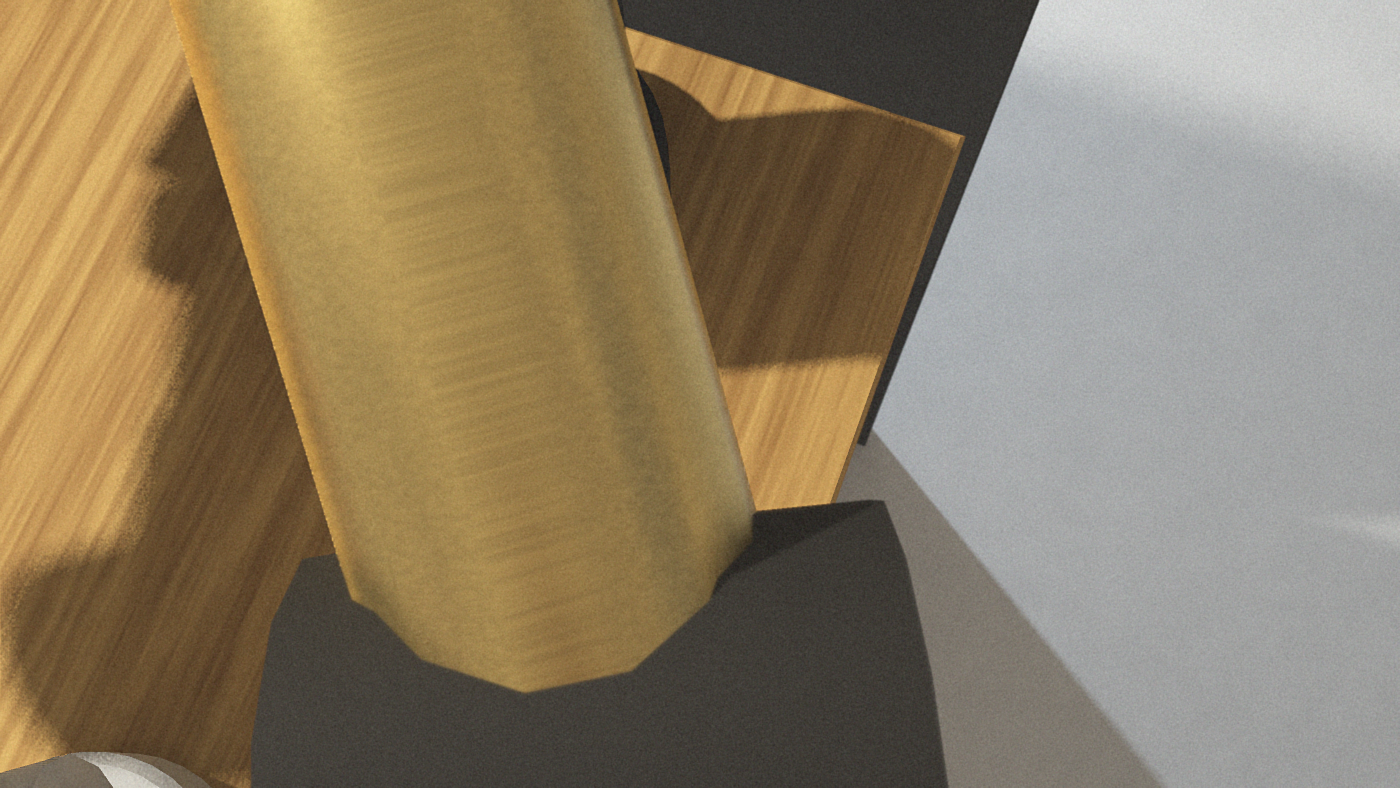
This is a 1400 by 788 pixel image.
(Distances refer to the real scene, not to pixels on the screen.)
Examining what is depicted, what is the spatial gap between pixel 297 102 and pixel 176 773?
347 mm

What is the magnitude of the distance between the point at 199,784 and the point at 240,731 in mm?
24

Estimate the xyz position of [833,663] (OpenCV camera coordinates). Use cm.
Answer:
(2.2, 4.4, 21.8)

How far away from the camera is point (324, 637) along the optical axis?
0.228 meters

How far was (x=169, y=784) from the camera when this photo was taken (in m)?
0.467

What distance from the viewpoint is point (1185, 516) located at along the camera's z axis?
1.254 metres

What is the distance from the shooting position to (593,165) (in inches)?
8.76

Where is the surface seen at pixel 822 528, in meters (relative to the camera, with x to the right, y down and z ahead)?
(0.022, 0.025, 0.244)

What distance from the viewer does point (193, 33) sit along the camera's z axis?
223 millimetres

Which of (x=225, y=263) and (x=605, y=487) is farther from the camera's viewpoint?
(x=225, y=263)

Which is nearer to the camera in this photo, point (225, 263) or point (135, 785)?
point (135, 785)

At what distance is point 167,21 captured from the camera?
1.936 feet

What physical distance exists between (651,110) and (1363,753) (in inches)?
39.26

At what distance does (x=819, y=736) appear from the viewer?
213 mm

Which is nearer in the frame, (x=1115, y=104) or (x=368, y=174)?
(x=368, y=174)

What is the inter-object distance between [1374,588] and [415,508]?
122.4 centimetres

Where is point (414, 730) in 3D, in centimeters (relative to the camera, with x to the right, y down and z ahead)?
(-4.6, 5.4, 21.5)

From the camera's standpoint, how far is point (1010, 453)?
1.275 meters

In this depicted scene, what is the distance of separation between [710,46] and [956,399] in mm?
680

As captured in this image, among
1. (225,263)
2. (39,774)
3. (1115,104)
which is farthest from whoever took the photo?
(1115,104)

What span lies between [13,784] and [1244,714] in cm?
109.0

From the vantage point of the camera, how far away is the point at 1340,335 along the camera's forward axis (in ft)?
4.266

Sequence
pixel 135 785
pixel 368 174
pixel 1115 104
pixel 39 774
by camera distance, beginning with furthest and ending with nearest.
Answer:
pixel 1115 104 > pixel 135 785 > pixel 39 774 > pixel 368 174
